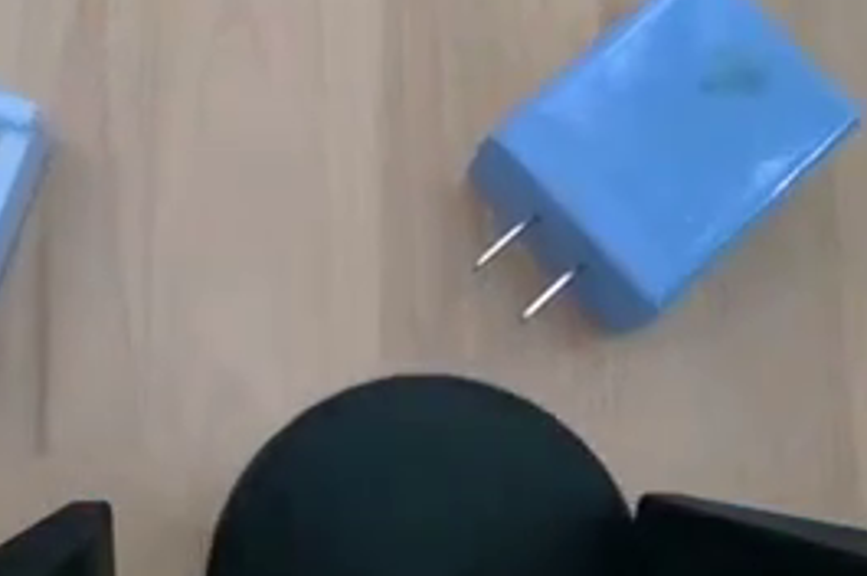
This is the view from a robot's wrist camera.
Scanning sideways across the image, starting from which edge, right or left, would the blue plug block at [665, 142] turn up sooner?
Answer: right
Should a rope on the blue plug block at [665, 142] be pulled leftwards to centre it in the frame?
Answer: yes
